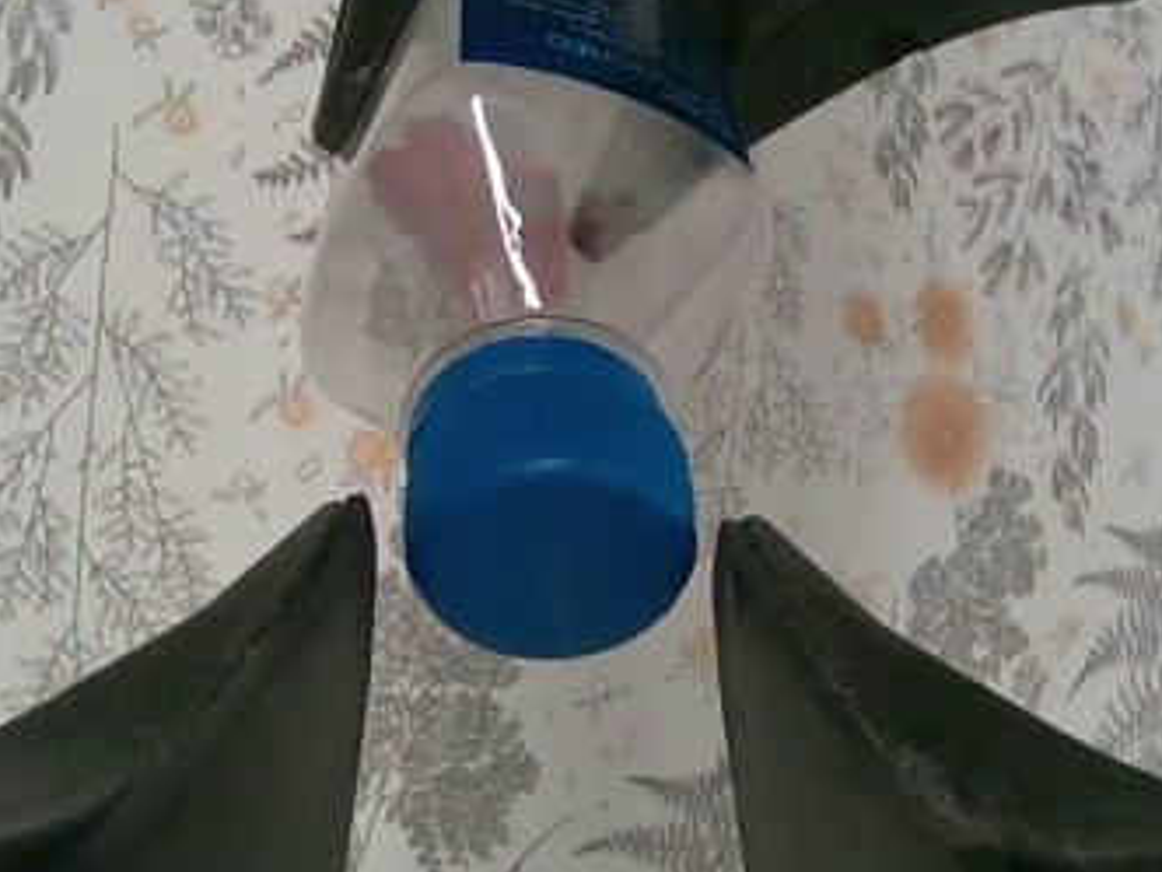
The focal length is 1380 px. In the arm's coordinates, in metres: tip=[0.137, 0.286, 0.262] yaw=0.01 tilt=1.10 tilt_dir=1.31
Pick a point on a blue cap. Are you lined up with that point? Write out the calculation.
Blue cap: at (554, 492)
Spot straight below the gripper: (543, 546)
Offset right in the picture ~ -0.006 m
Offset up in the picture ~ 0.005 m
Picture right, in the arm's axes = (cos(yaw), sin(yaw)) = (cos(0.01), sin(0.01)) = (1.000, 0.010)
Picture up, in the arm's axes = (-sin(yaw), cos(yaw)) = (-0.010, 1.000)
Move = offset right * picture right + offset up * picture up = -0.006 * (1.000, 0.010) + 0.005 * (-0.010, 1.000) = (-0.006, 0.005) m
Goal = tip + move = (0.137, 0.286) + (-0.006, 0.005) = (0.131, 0.291) m
Distance to move = sqrt((-0.006)**2 + 0.005**2) = 0.008 m
Lined up (within 0.02 m)? 0.008 < 0.02, so yes
